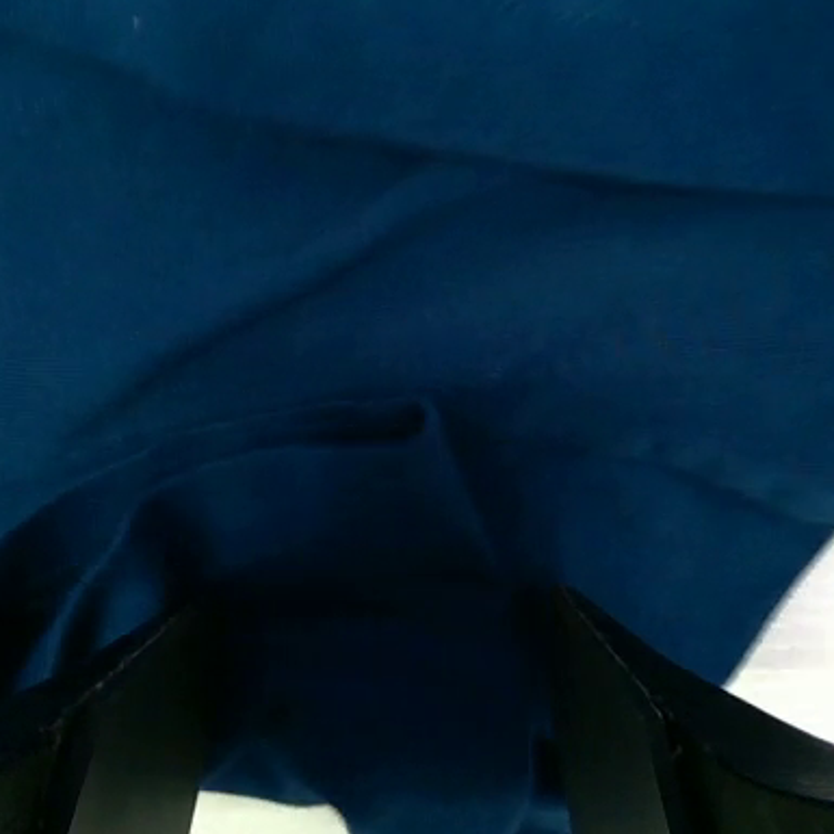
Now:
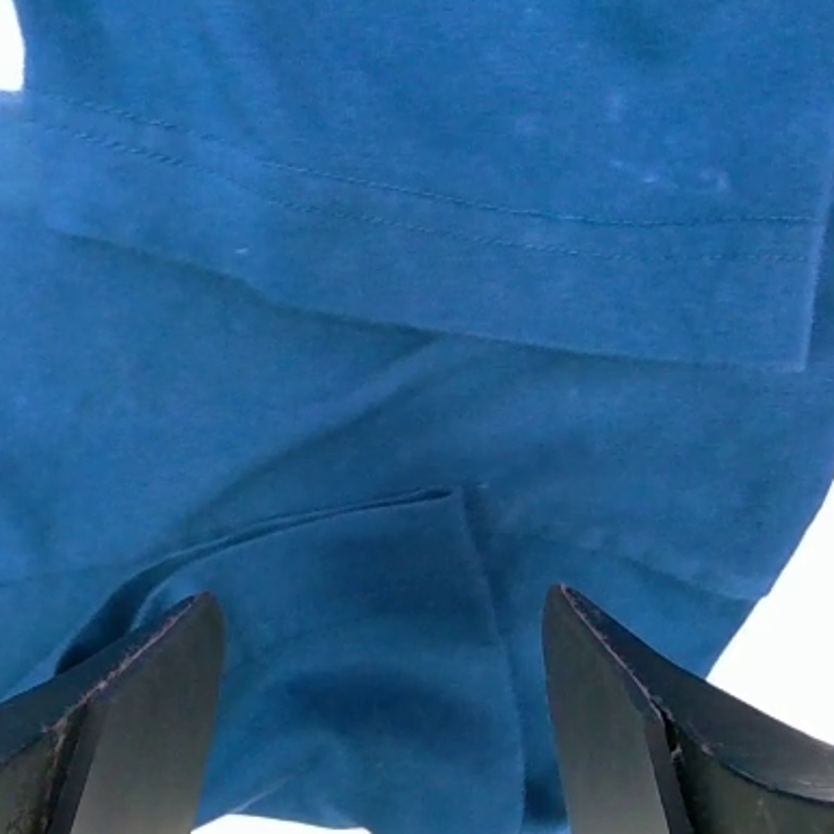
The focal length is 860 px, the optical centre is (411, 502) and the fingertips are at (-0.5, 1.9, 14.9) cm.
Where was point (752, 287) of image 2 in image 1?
out of view
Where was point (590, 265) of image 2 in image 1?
[659, 43]
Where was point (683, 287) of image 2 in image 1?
[804, 74]
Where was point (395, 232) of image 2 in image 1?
out of view
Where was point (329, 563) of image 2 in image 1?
[287, 482]
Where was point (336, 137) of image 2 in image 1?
out of view
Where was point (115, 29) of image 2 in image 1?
out of view
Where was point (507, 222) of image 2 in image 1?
out of view
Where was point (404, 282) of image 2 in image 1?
[379, 71]
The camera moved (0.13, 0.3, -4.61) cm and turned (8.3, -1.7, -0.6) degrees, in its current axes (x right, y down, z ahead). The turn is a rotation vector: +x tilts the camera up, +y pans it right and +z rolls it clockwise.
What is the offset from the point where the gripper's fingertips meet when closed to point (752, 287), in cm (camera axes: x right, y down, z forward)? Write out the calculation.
In image 1: out of view, so can't triangulate
Estimated depth ~ 14.4 cm
Right of the camera = (x - centre x) * depth / focal length = (752 - 411) * 14.4 / 860 = 5.7 cm
Down from the camera = (y - centre y) * depth / focal length = (287 - 502) * 14.4 / 860 = -3.6 cm
From the fingertips = (right, down, depth) - fingertips = (5.7, -3.6, 14.4) - (-0.5, 1.9, 14.9) = (6.2, -5.5, -0.5) cm
Between the fingers? no
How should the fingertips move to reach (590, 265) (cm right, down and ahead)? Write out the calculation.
In image 1: (659, 43)
Lens distortion: small
Corrected for the turn = (659, 43) rotated by (-8.3, 1.7, 0.6) degrees = (674, 192)
Disparity in x = 674 - 590 = 84 px
Pixels from centre = 674 - 411 = 263 px
Depth = (focal length * move right - pixels from centre * move ahead) / disparity = (860 * 0.13 - 263 * (-4.61)) / 84 = (111.8 - (-1212.43)) / 84 = 1324.23 / 84 = 15.8 cm
Right of the camera = (x - centre x) * depth / focal length = (590 - 411) * 15.8 / 860 = 3.3 cm
Down from the camera = (y - centre y) * depth / focal length = (265 - 502) * 15.8 / 860 = -4.4 cm
From the fingertips = (right, down, depth) - fingertips = (3.3, -4.4, 15.8) - (-0.5, 1.9, 14.9) = (3.8, -6.3, 0.9) cm
Between the fingers? no
